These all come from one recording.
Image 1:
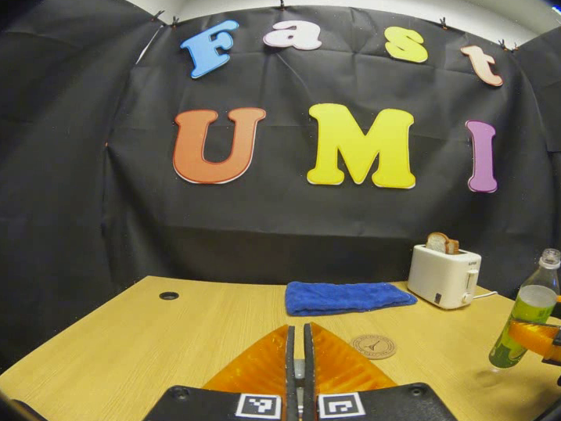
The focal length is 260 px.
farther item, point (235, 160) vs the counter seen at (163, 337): point (235, 160)
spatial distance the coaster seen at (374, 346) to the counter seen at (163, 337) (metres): 0.39
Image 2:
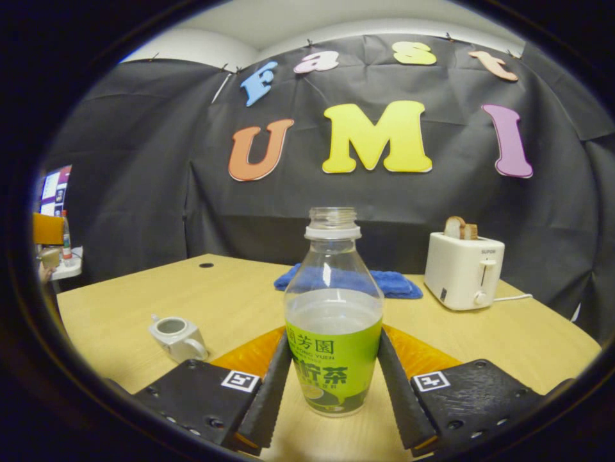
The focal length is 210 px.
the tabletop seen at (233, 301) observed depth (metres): 0.42
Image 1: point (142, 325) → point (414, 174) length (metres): 0.84
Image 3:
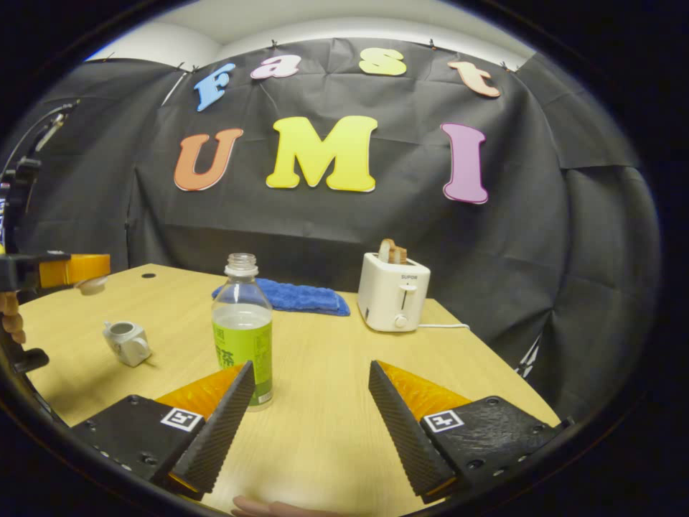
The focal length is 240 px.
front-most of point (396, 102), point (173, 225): point (396, 102)
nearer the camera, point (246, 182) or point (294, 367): point (294, 367)
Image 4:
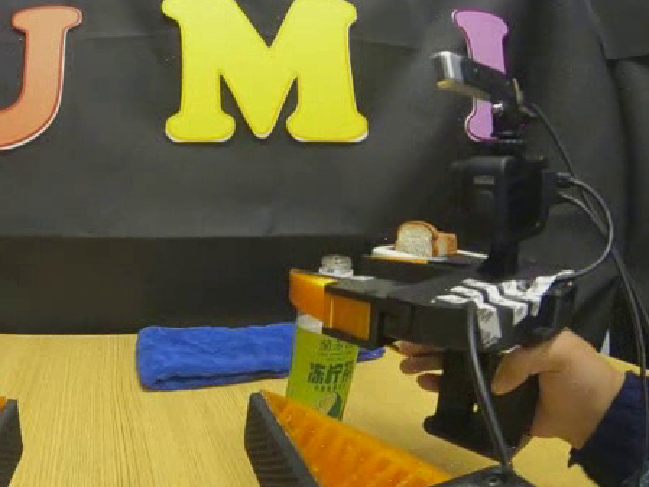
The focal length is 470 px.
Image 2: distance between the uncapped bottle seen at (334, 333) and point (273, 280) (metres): 0.51
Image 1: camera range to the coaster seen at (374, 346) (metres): 0.37
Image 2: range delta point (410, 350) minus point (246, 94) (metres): -0.80
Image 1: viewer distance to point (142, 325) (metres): 0.39
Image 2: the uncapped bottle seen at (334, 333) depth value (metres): 0.10
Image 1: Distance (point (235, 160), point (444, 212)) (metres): 0.68
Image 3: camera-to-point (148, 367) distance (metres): 0.22
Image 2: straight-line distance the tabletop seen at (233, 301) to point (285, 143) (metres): 0.68
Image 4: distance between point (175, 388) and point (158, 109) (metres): 0.46
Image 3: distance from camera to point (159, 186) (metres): 0.76
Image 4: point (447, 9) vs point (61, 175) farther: point (447, 9)
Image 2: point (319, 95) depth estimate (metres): 0.69
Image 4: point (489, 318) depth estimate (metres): 0.23
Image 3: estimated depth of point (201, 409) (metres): 0.07
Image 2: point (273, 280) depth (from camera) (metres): 0.58
